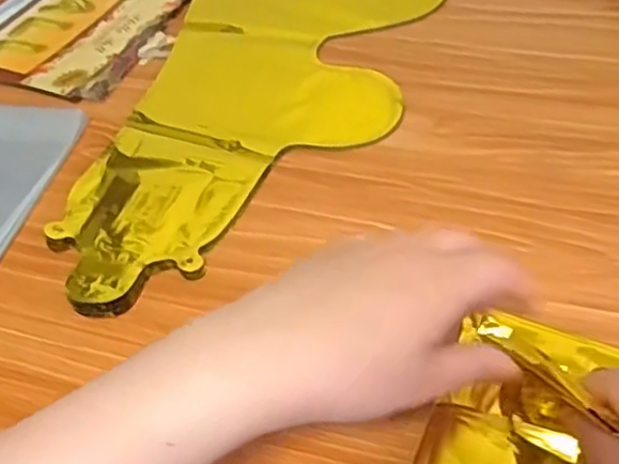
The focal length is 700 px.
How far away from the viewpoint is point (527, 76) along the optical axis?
0.533m

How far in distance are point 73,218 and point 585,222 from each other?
0.315 m

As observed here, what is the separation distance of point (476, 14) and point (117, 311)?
38.9cm

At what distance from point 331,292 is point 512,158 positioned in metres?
0.246

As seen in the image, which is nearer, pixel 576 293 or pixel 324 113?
pixel 576 293

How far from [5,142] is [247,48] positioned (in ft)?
0.663

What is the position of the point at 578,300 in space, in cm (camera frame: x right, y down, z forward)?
(14.8, 3.8, 38.9)

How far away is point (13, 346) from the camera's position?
0.380 metres

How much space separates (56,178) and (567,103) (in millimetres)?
363

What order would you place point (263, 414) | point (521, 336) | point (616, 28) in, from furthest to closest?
point (616, 28), point (521, 336), point (263, 414)

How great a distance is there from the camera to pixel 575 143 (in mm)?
481

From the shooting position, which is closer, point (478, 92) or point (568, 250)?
point (568, 250)

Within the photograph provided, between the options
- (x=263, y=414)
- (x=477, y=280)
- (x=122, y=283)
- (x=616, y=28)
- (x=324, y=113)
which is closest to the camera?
(x=263, y=414)

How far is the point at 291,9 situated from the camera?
61.1 centimetres

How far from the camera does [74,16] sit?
61.5cm

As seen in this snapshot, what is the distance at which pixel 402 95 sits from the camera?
0.516m

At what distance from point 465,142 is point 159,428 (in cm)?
31.3

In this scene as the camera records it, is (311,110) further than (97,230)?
Yes

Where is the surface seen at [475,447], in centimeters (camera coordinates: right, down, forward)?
(7.7, 10.0, 32.2)

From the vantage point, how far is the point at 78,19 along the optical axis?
2.004ft

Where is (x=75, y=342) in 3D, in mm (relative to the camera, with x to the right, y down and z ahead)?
(-130, 62, 382)

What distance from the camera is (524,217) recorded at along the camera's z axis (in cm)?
43.3

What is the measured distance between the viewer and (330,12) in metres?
0.605
